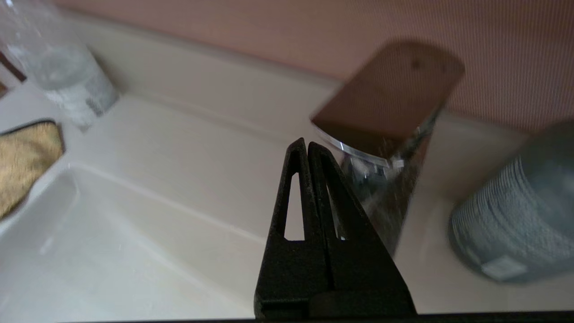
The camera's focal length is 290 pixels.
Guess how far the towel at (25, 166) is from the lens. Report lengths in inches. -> About 12.6 inches.
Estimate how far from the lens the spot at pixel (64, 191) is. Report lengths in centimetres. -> The depth is 31.7 centimetres.
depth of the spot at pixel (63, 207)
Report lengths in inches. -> Roughly 12.6 inches.
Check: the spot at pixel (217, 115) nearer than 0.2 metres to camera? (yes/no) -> No.
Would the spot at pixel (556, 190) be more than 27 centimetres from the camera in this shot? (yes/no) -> No.
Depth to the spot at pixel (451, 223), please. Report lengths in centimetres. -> The camera is 23.2 centimetres from the spot at pixel (451, 223).
